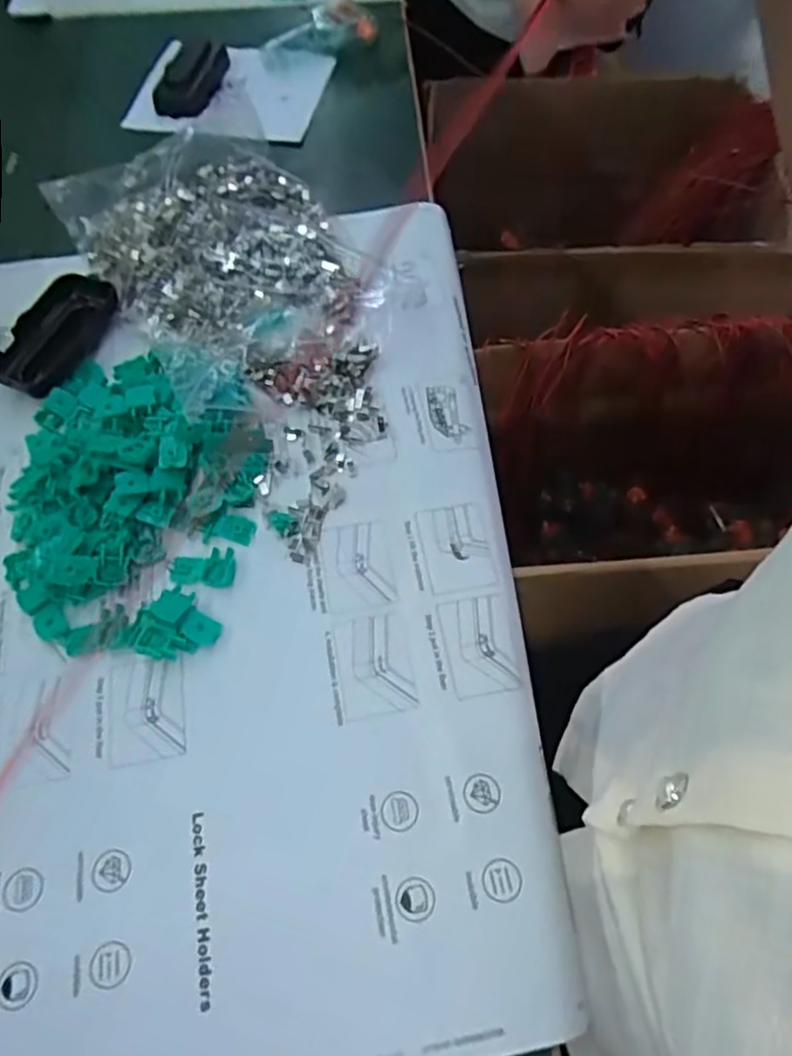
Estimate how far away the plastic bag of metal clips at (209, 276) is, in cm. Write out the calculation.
Edges: (41, 193), (376, 349)
True size ≈ 30.0 cm
Apparent size = √((376 - 41)² + (349 - 193)²) = 370 px
Focal length ≈ 670 px
Depth = focal length · true size / apparent size = 670 · 30.0 / 370 = 54.3 cm
